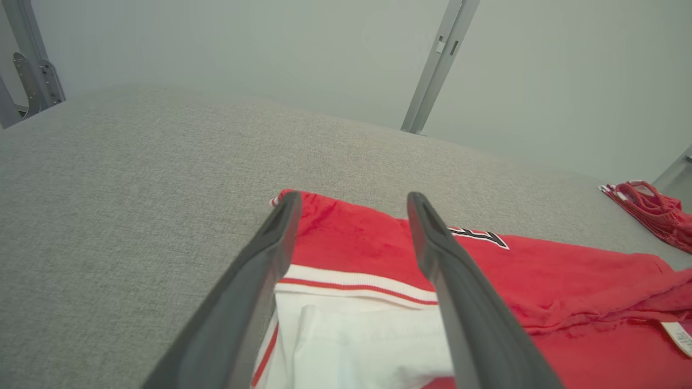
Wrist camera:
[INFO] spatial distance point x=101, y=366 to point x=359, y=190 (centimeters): 22.3
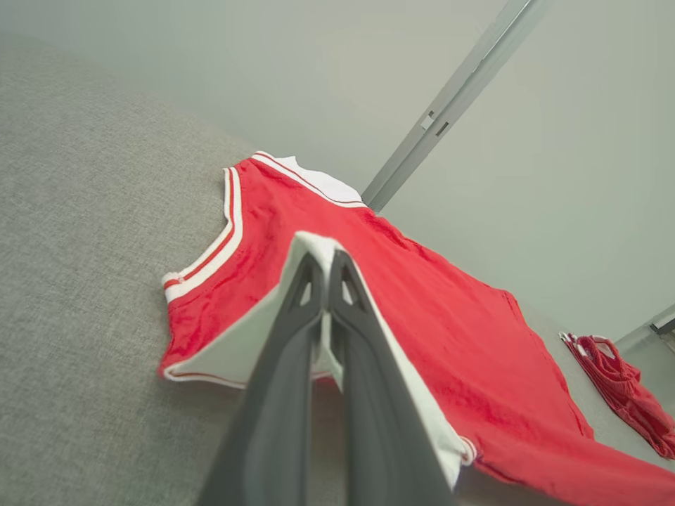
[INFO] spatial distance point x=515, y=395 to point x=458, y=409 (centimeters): 9.1
